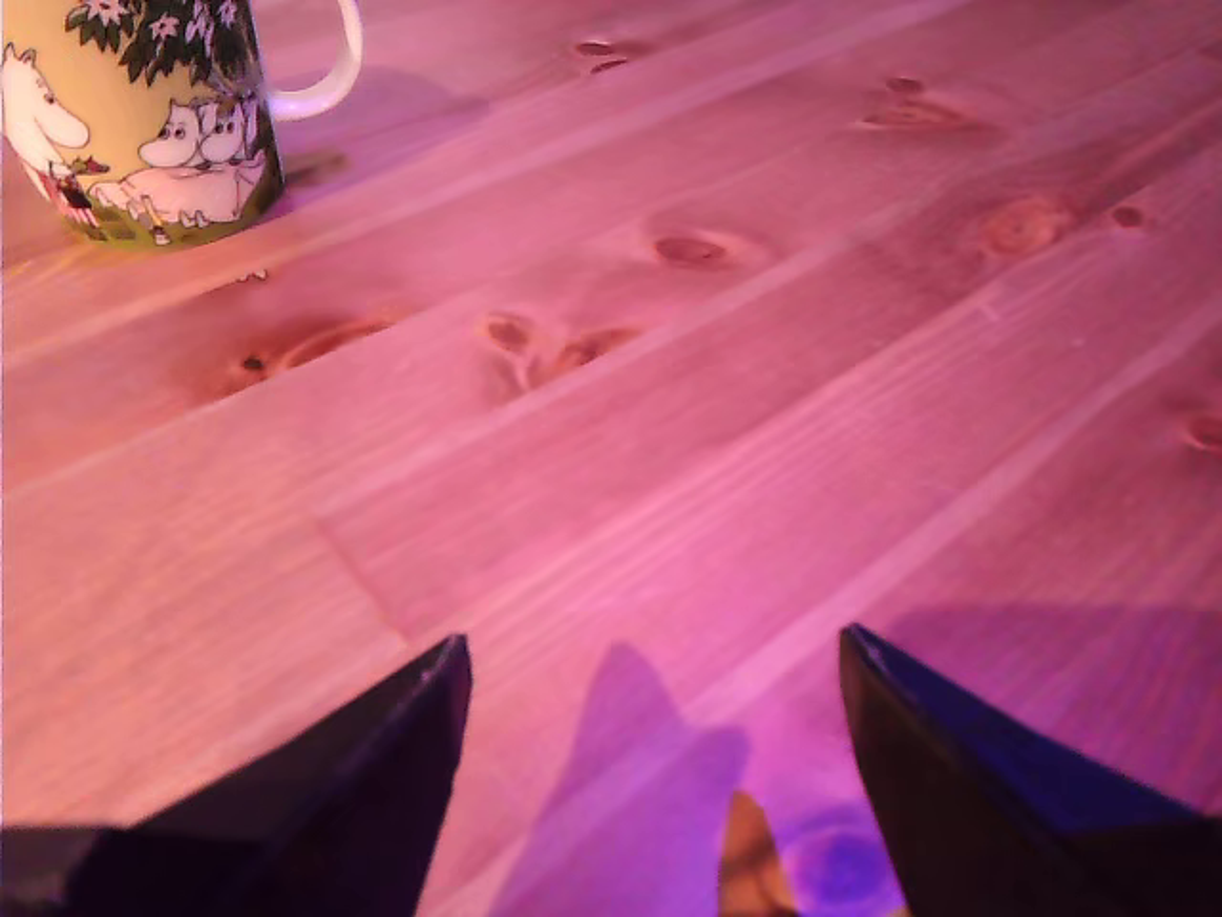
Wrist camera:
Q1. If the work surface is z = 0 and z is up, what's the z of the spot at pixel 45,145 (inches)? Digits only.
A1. 1.5

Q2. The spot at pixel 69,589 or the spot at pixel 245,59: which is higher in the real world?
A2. spot at pixel 245,59

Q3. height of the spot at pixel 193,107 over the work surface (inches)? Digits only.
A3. 1.7

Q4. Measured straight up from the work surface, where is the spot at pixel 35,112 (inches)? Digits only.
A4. 1.9

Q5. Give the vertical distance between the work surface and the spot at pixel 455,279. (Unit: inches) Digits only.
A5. 0.0

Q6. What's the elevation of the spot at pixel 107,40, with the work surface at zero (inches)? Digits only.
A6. 2.6

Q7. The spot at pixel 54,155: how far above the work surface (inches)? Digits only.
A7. 1.4

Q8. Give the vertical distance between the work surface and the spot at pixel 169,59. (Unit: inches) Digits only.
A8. 2.3

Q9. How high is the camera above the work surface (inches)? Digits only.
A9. 6.3

